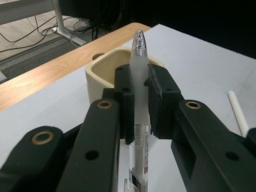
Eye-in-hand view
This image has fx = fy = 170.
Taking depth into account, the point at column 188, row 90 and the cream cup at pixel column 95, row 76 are 8.6 inches apart.
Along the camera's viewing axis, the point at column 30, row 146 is 2.3 inches out.
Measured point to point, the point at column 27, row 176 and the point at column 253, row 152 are 3.0 inches apart.
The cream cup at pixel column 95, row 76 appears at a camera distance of 7.8 inches.
